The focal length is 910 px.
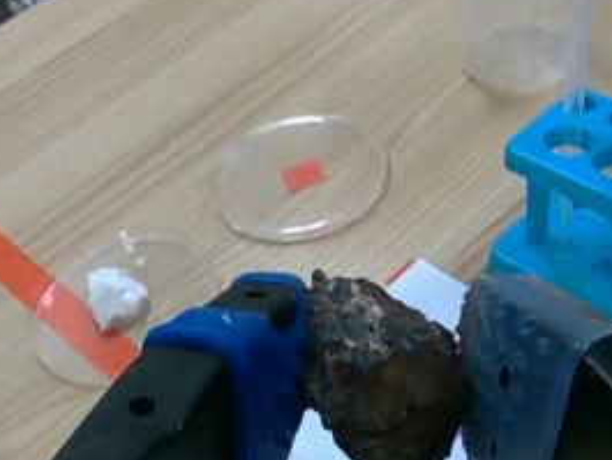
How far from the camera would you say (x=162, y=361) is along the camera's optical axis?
107mm

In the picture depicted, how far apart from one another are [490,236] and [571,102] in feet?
0.265

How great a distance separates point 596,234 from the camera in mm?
395

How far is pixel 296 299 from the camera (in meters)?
0.128

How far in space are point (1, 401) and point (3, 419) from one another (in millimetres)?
10

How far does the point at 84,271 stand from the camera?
1.488 ft

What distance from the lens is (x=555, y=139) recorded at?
1.177ft

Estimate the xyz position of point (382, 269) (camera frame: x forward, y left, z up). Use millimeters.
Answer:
(420, -35, -19)

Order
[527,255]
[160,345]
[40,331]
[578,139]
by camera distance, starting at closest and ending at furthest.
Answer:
[160,345], [578,139], [527,255], [40,331]

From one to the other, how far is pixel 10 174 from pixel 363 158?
204 mm

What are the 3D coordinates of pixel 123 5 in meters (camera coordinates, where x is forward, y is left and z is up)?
(0.640, 0.125, 0.152)

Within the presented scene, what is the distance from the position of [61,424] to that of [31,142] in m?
0.214

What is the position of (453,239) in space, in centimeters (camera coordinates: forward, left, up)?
(42.6, -6.9, -0.5)

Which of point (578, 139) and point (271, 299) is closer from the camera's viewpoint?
point (271, 299)

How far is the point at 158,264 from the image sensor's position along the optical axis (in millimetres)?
447

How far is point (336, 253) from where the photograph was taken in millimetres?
432

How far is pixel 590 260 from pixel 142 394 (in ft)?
1.042

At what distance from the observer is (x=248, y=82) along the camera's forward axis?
1.794 ft

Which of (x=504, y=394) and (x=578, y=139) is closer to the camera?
(x=504, y=394)

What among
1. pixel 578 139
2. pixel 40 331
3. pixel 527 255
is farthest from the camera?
pixel 40 331

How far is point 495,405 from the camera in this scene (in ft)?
0.417

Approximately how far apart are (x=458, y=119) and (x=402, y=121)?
29mm
